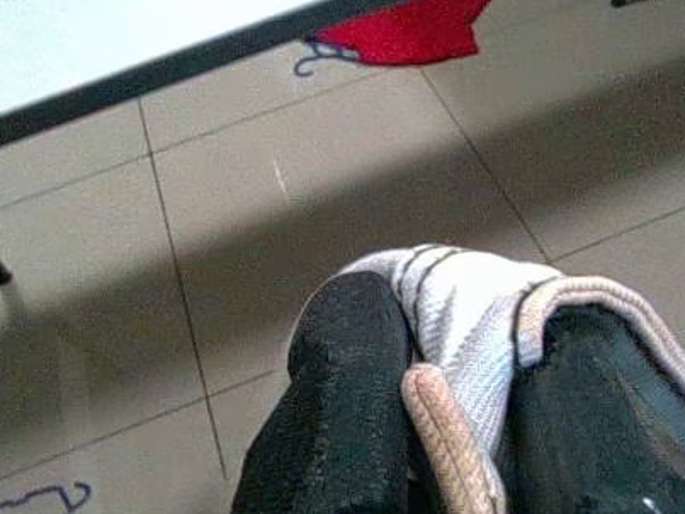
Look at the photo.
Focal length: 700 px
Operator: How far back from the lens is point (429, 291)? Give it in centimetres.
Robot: Along the camera's viewing axis, point (429, 291) is 8.2 cm out.
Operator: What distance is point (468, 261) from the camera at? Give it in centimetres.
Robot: Seen from the camera, point (468, 261) lies at a depth of 8.7 cm.
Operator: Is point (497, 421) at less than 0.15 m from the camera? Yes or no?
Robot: yes
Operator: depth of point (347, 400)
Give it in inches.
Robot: Looking through the camera, point (347, 400) is about 2.6 in away.
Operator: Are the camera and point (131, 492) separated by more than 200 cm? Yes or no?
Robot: no
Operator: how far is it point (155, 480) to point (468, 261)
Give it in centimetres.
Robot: Between point (155, 480) and point (468, 261), the distance is 90.8 cm.
